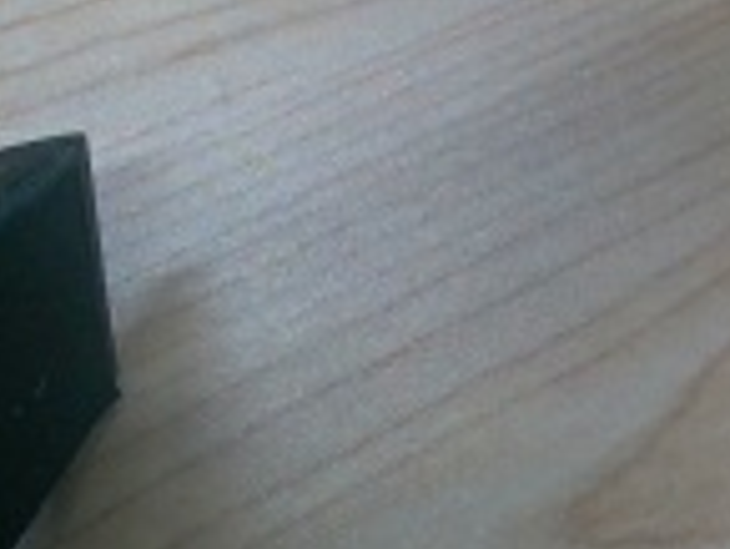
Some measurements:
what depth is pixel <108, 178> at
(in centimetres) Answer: 11.1 cm
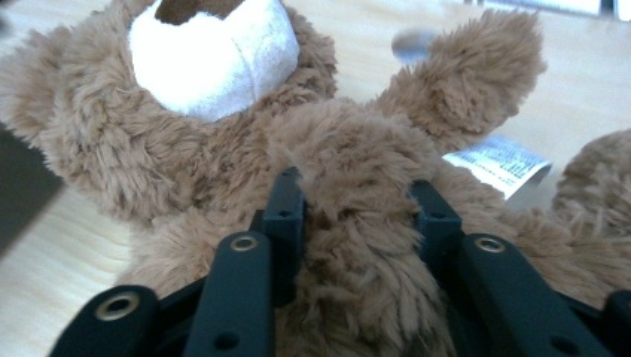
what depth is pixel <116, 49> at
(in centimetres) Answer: 15.5 cm
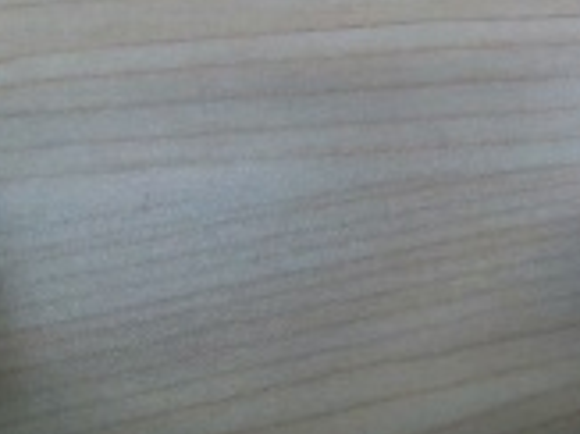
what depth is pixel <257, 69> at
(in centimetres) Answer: 11.3 cm
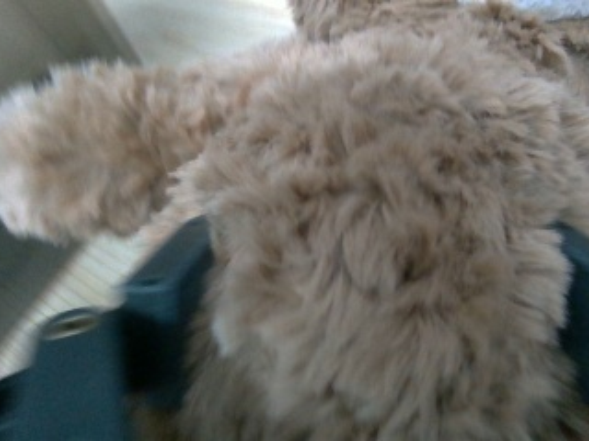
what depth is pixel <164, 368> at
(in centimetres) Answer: 6.6 cm
